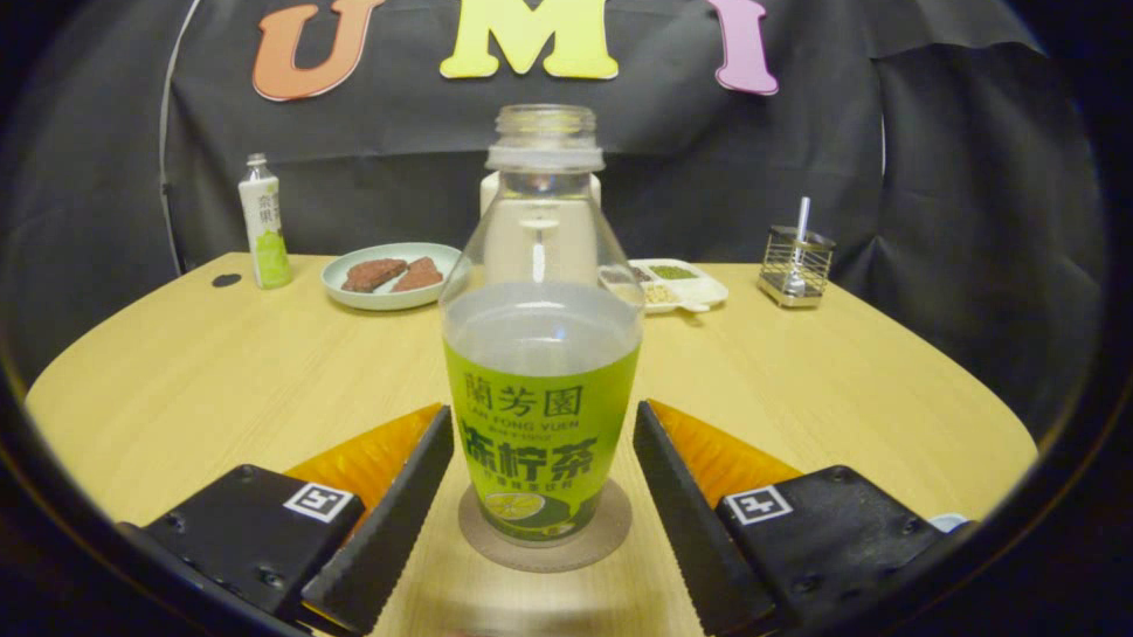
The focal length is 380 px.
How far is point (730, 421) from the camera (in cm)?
22.5
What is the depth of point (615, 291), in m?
0.104
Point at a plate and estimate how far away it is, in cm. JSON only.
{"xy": [382, 299], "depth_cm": 37.4}
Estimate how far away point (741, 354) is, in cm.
31.7
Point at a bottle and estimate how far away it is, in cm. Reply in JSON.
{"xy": [544, 297], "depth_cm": 9.8}
